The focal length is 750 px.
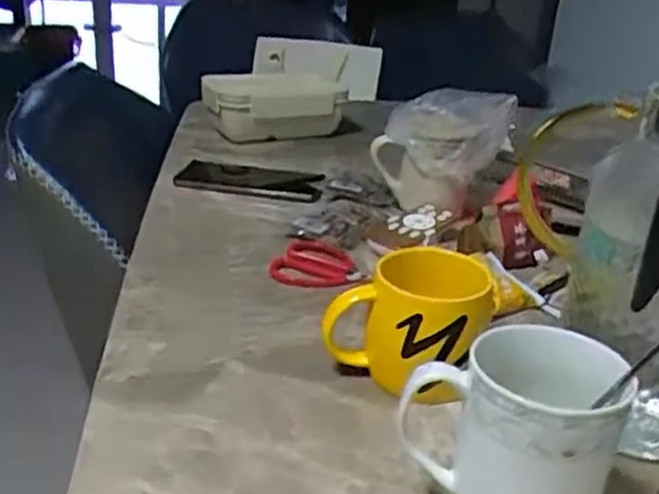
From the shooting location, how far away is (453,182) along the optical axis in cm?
78.9

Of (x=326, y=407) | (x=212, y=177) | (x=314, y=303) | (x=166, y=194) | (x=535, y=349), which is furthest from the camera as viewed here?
(x=212, y=177)

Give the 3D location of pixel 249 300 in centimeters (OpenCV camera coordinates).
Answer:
(-6.5, 4.4, 61.5)

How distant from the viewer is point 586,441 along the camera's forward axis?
35.9cm

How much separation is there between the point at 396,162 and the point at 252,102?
0.723ft

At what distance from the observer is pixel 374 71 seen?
5.216 feet

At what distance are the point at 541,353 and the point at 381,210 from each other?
391 millimetres

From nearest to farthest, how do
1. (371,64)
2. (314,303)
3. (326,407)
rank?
(326,407), (314,303), (371,64)

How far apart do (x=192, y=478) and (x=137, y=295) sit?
0.668 feet

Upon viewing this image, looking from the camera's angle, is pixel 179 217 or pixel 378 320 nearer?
pixel 378 320

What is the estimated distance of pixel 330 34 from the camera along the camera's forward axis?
50.48 inches

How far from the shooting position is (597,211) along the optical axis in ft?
1.602

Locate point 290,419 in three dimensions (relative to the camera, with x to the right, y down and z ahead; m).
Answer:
(-0.025, 0.112, 0.491)

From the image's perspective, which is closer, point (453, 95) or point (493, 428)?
point (493, 428)

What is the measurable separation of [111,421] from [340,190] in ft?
1.346

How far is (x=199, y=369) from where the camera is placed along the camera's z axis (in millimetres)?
532

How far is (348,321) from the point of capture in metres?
0.610

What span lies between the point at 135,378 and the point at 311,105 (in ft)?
1.686

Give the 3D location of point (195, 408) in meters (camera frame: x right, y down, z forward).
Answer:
(-0.087, 0.106, 0.492)

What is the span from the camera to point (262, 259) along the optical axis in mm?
673

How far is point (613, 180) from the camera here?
47.8 cm

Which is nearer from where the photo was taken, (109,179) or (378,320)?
(378,320)

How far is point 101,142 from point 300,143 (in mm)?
250
